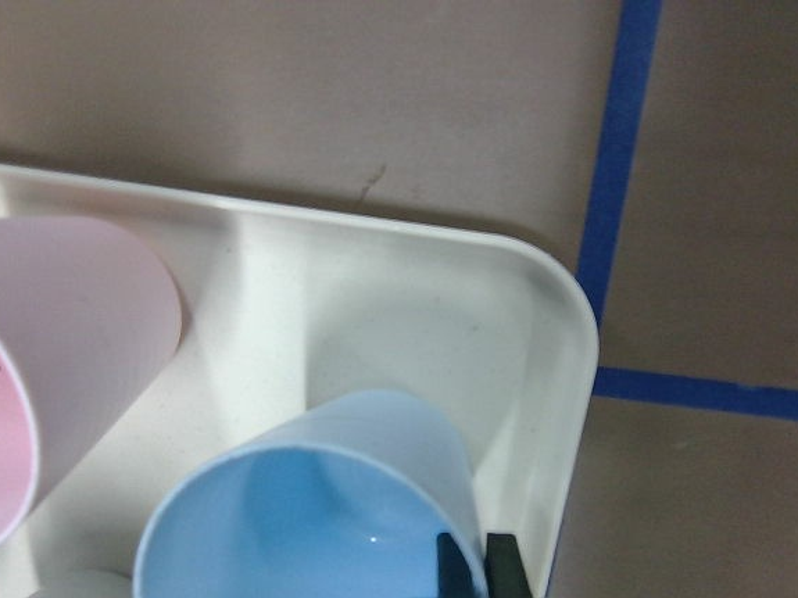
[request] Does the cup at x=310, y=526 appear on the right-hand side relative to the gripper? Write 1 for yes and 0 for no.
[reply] 0
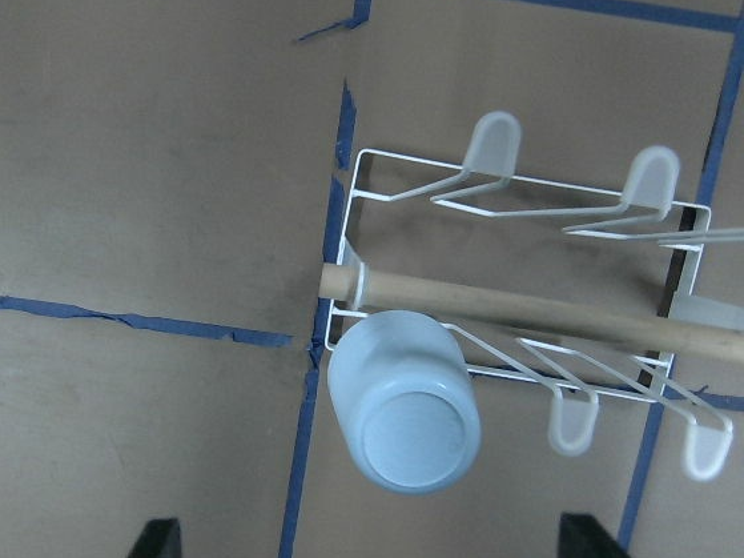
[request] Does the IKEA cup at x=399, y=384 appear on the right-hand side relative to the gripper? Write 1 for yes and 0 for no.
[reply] 1
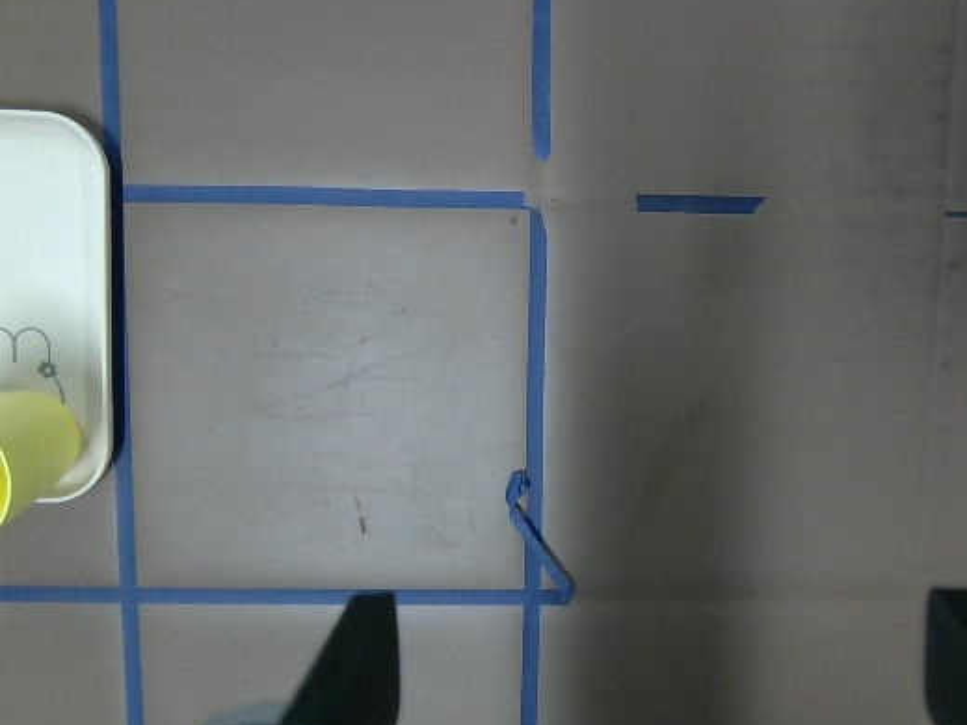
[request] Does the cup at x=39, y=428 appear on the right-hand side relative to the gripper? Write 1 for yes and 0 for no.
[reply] 0
